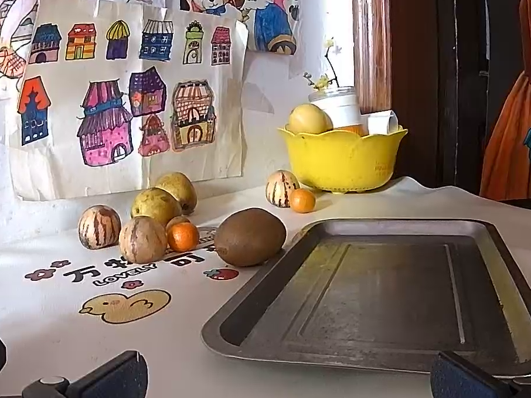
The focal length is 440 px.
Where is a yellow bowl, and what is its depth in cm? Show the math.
Pixel: (334, 161)
Opposite edges: (290, 160), (395, 160)
Size in the image = 395 - 290 = 105 px
Physical size: about 16.4 cm
Depth = focal length * physical size / size in the image = 440 * 16.4 / 105 = 68.7 cm
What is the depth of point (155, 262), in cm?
40.6
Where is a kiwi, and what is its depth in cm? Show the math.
Pixel: (249, 238)
Opposite edges: (221, 258), (277, 218)
Size in the image = sqrt((277 - 221)^2 + (258 - 218)^2) = 69 px
Physical size: about 6.1 cm
Depth = focal length * physical size / size in the image = 440 * 6.1 / 69 = 38.9 cm
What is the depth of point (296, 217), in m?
0.553
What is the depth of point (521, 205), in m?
1.063
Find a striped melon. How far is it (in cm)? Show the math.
Pixel: (282, 182)
Opposite edges: (273, 204), (289, 171)
Size in the image = sqrt((289 - 273)^2 + (204 - 171)^2) = 37 px
Physical size: about 5.0 cm
Depth = focal length * physical size / size in the image = 440 * 5.0 / 37 = 59.5 cm
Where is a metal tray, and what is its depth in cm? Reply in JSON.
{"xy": [370, 293], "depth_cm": 32.9}
